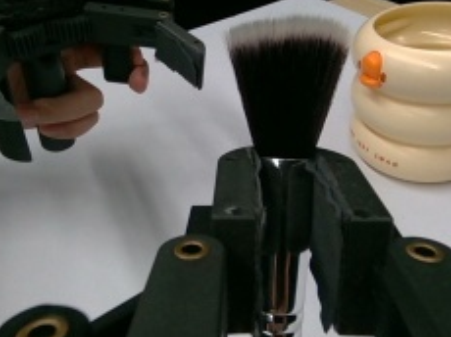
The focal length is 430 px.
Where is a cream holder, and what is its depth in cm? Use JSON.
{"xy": [432, 132], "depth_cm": 26.5}
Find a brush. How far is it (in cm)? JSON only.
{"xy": [289, 49], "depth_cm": 7.8}
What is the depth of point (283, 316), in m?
0.086
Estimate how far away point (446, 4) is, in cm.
29.7
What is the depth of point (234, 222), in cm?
6.7
